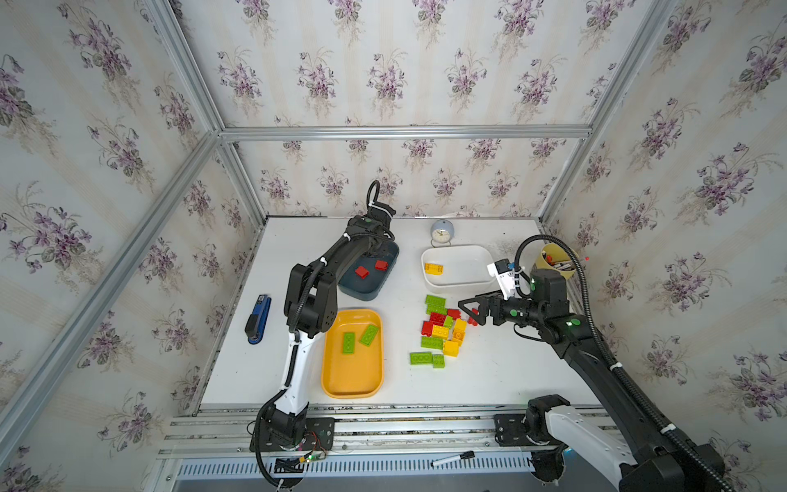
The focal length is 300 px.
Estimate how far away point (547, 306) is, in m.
0.60
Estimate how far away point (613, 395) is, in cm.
46.2
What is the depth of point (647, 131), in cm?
81.2
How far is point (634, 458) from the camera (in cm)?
42.9
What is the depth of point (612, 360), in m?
0.50
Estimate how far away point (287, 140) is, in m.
1.06
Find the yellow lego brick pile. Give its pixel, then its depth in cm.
(450, 348), 86.5 cm
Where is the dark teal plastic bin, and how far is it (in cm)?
(368, 278), 105.2 cm
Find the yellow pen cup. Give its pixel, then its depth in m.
(553, 255), 0.960 m
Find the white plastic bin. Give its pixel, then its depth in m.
(452, 269), 1.090 m
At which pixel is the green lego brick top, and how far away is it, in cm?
(433, 304), 98.0 cm
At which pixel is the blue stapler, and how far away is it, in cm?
(255, 327), 89.2 cm
